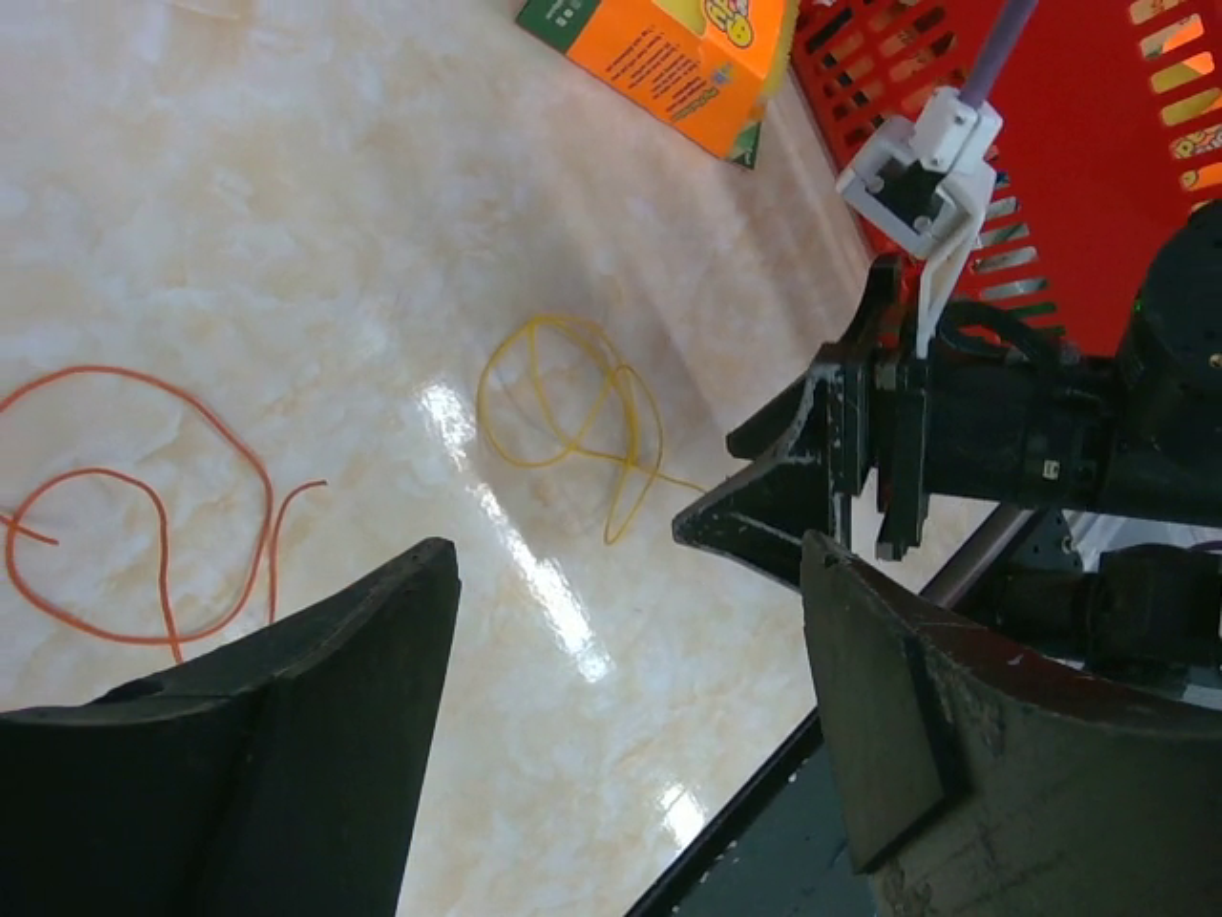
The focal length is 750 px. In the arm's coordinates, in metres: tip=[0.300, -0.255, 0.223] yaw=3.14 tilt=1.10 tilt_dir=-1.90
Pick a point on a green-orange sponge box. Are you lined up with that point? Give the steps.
Green-orange sponge box: pixel (697, 62)
Going straight down, the gripper lands at: (381, 557)
Offset right in the image ≈ 0.130 m
Offset up in the image ≈ 0.242 m
Image right, in the arm's axes = (cos(yaw), sin(yaw)) = (cos(3.14), sin(3.14)) = (-1.000, 0.002)
Image up, in the arm's axes = (-sin(yaw), cos(yaw)) = (-0.002, -1.000)
Move = offset right × image right + offset up × image up = 0.130 × (-1.000, 0.002) + 0.242 × (-0.002, -1.000) = (-0.130, -0.242) m
Goal = tip + move = (0.300, -0.255) + (-0.130, -0.242) = (0.170, -0.497) m
Length of the move = √((-0.130)² + (-0.242)²) = 0.275 m
Lined up (within 0.02 m)? 0.275 ≥ 0.02, so no
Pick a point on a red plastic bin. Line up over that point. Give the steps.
Red plastic bin: pixel (1110, 90)
Going straight down, the gripper lands at: (381, 557)
Offset right in the image ≈ 0.281 m
Offset up in the image ≈ 0.212 m
Image right, in the arm's axes = (cos(yaw), sin(yaw)) = (cos(3.14), sin(3.14)) = (-1.000, 0.002)
Image up, in the arm's axes = (-sin(yaw), cos(yaw)) = (-0.002, -1.000)
Move = offset right × image right + offset up × image up = 0.281 × (-1.000, 0.002) + 0.212 × (-0.002, -1.000) = (-0.281, -0.211) m
Goal = tip + move = (0.300, -0.255) + (-0.281, -0.211) = (0.019, -0.466) m
Length of the move = √((-0.281)² + (-0.211)²) = 0.351 m
Already lined up (within 0.02 m)? 0.351 ≥ 0.02, so no
